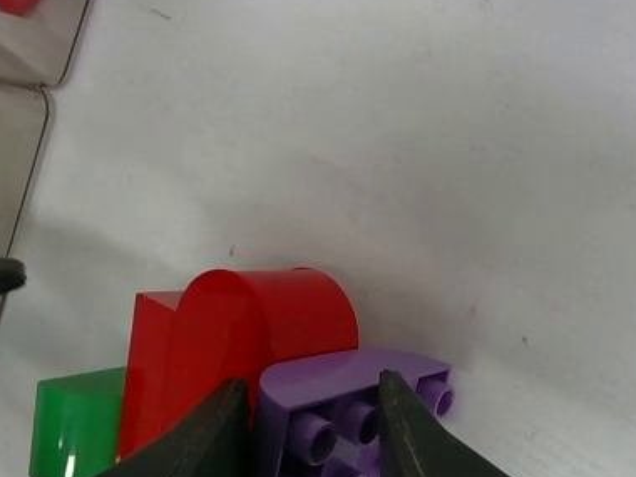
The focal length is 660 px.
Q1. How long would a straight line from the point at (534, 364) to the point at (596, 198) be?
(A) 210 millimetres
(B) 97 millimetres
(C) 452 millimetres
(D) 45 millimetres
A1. D

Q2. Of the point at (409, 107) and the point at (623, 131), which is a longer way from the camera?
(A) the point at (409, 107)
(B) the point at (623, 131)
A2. A

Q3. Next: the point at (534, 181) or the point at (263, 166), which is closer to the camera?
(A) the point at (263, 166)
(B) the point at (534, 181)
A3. B

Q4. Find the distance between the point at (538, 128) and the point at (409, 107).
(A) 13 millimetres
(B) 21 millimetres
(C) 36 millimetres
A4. C

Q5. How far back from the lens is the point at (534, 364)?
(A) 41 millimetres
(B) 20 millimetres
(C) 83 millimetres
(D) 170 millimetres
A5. D

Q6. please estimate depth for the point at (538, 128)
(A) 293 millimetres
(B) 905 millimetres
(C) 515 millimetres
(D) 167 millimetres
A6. D

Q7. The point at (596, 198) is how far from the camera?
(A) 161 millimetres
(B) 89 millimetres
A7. A

